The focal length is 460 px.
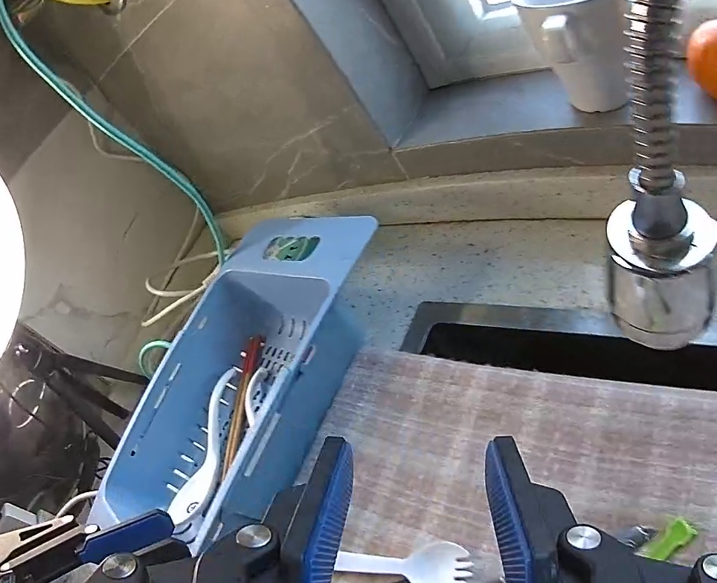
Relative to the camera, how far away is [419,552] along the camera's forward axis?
22.9 centimetres

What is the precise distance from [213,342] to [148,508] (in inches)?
7.18

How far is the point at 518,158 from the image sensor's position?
357 millimetres

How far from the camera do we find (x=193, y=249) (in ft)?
2.13

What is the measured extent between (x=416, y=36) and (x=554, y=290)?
0.29 m

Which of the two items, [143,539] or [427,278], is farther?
[427,278]

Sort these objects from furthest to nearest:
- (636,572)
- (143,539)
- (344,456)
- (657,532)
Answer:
(143,539)
(657,532)
(344,456)
(636,572)

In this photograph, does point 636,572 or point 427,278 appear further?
point 427,278

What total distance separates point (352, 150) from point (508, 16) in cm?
20.1

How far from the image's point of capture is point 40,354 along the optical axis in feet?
1.38

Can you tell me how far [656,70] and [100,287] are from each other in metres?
0.62

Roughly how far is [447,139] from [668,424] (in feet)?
0.95

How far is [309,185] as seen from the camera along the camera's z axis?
0.52 metres

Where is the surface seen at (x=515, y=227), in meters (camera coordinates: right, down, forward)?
(0.140, -0.059, 0.394)

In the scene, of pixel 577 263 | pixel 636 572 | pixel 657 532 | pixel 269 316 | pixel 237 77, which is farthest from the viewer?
pixel 269 316

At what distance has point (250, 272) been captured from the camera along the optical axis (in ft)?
1.39

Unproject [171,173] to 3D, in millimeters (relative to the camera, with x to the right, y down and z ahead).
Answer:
(-161, -102, 361)

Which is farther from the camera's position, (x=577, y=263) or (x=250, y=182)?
(x=250, y=182)

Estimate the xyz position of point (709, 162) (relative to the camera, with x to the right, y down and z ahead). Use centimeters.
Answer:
(25.2, -10.3, 25.6)

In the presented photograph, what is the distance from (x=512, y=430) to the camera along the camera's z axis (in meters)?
0.25

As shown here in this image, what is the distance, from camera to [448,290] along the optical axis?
392 mm

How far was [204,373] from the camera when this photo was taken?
44.1 cm

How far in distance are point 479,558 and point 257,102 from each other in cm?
43.5
